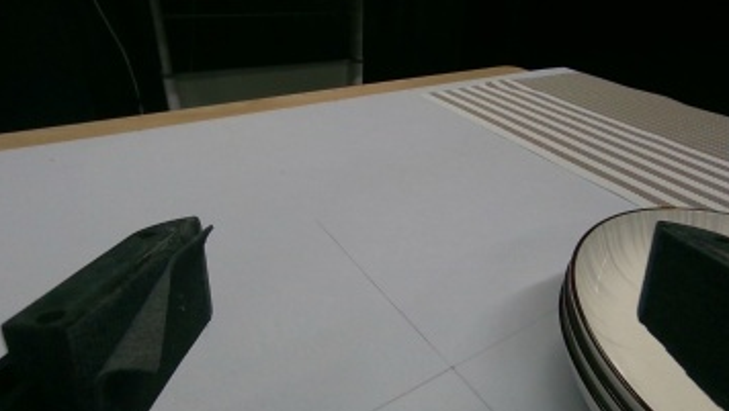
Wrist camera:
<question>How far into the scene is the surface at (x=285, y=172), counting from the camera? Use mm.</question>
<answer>352 millimeters.</answer>
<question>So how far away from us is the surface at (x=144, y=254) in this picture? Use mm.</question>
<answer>73 millimeters.</answer>
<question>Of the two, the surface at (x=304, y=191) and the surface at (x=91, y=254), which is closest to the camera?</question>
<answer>The surface at (x=91, y=254).</answer>
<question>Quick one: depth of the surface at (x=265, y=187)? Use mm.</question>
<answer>330 millimeters.</answer>
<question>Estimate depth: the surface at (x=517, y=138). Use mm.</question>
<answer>423 millimeters.</answer>
